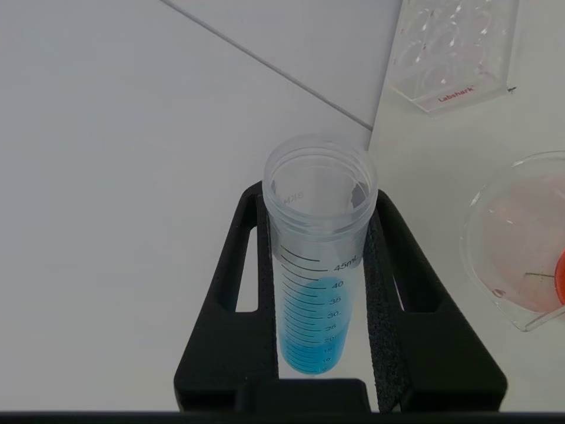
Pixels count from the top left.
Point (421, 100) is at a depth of 39.6 centimetres.
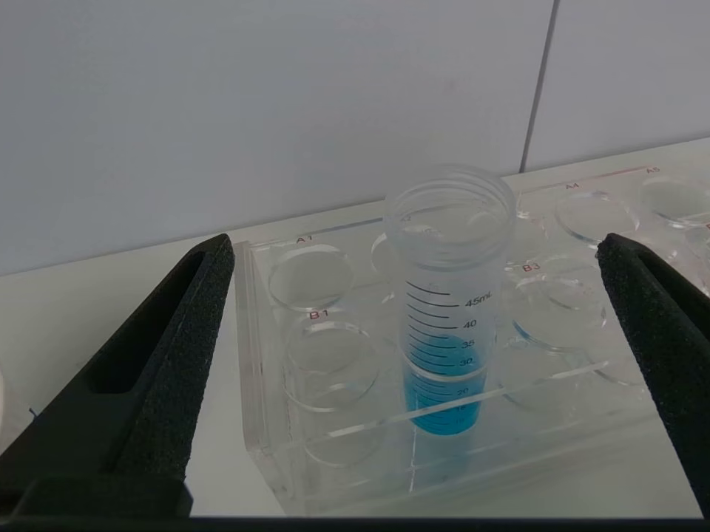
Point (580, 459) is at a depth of 19.6 centimetres.
